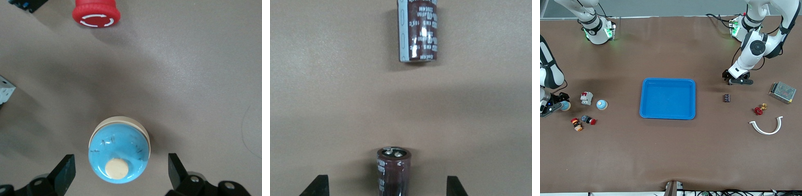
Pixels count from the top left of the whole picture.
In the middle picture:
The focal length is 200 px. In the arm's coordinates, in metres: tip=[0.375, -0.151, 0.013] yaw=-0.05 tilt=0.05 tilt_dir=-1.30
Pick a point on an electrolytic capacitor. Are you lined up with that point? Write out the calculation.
Electrolytic capacitor: pixel (392, 187)
Spot straight below the gripper: (387, 187)
Error right in the image ≈ 0.004 m
Error up in the image ≈ 0.000 m
Image right, in the arm's axes = (cos(yaw), sin(yaw)) = (cos(-0.05), sin(-0.05)) = (0.999, -0.050)
Image up, in the arm's axes = (-sin(yaw), cos(yaw)) = (0.050, 0.999)
Move = error right × image right + error up × image up = 0.004 × (0.999, -0.050) + 0.000 × (0.050, 0.999) = (0.004, 0.000) m
Goal = tip + move = (0.375, -0.151) + (0.004, 0.000) = (0.379, -0.151) m
Length of the move = √(0.004² + 0.000²) = 0.004 m
Lined up (within 0.02 m)? 0.004 < 0.02, so yes
